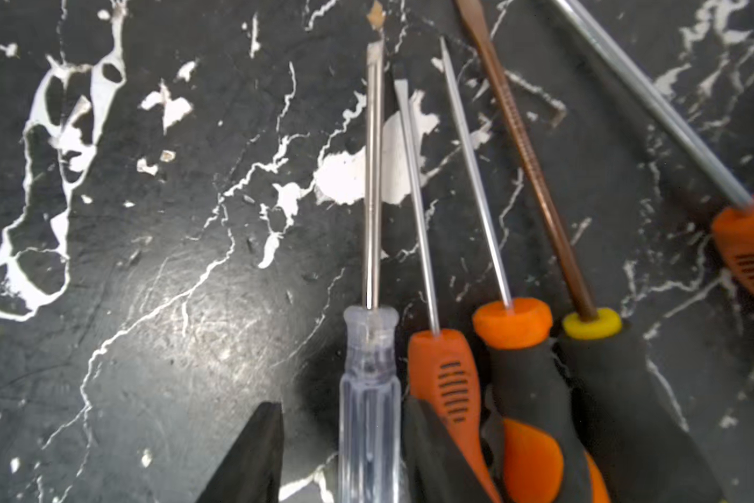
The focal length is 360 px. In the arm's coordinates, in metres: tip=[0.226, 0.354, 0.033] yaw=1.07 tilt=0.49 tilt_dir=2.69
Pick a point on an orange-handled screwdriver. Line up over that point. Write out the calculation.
Orange-handled screwdriver: pixel (446, 372)
Going straight down, the gripper lands at: (348, 399)
Gap right in the image ≈ 0.027 m
Gap up in the image ≈ 0.011 m
Image right, in the arm's axes = (cos(yaw), sin(yaw)) = (cos(1.07), sin(1.07)) = (0.480, 0.877)
Image up, in the arm's axes = (-sin(yaw), cos(yaw)) = (-0.877, 0.480)
Move = gap right * image right + gap up * image up = 0.027 * (0.480, 0.877) + 0.011 * (-0.877, 0.480) = (0.003, 0.029) m
New position = tip + move = (0.226, 0.354) + (0.003, 0.029) = (0.229, 0.383) m
Length of the move = sqrt(0.003^2 + 0.029^2) = 0.029 m
Lined up before the move (within 0.02 m)? 0.029 >= 0.02, so no
